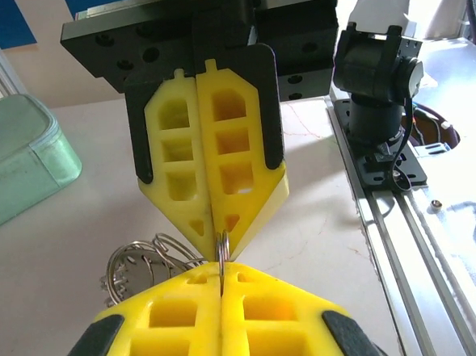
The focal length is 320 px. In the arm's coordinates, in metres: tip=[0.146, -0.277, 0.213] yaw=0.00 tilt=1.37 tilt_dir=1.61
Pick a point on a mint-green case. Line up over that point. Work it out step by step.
Mint-green case: pixel (17, 157)
Spot straight below the gripper: below the picture
Error right in the picture ≈ -0.303 m
Error up in the picture ≈ 0.287 m
Picture right, in the arm's axes = (cos(yaw), sin(yaw)) = (cos(0.00), sin(0.00)) = (1.000, 0.000)
Picture up, in the arm's axes = (-sin(yaw), cos(yaw)) = (0.000, 1.000)
Move = error right · picture right + error up · picture up = -0.303 · (1.000, 0.000) + 0.287 · (0.000, 1.000) = (-0.303, 0.287) m
Goal = tip + move = (0.146, -0.277) + (-0.303, 0.287) = (-0.157, 0.010) m
Distance to move = √((-0.303)² + 0.287²) = 0.417 m
Already lined up (within 0.02 m)? 0.417 ≥ 0.02, so no
